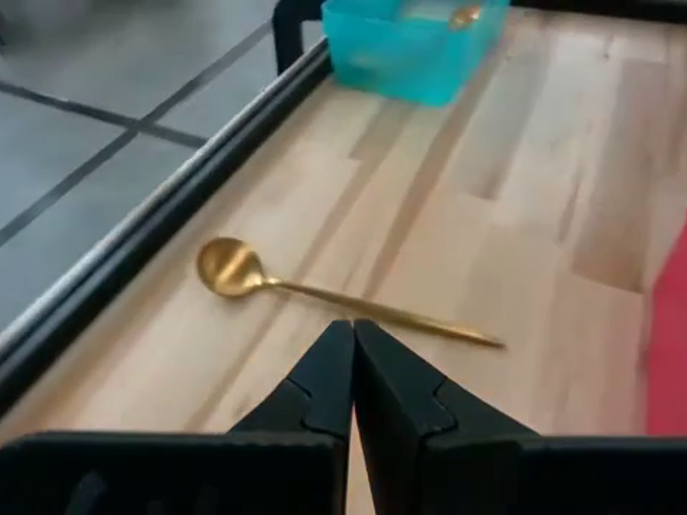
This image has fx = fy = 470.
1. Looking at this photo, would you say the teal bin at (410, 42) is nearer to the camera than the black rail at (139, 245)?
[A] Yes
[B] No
B
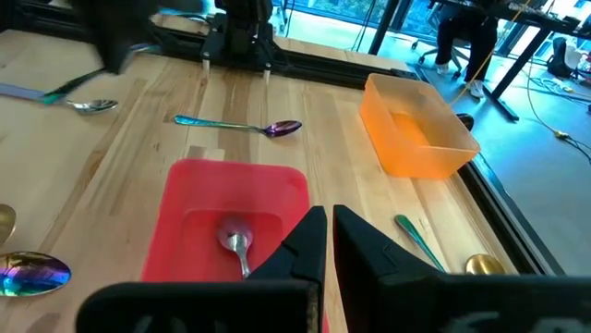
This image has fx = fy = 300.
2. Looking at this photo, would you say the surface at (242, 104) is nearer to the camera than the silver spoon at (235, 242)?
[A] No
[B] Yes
A
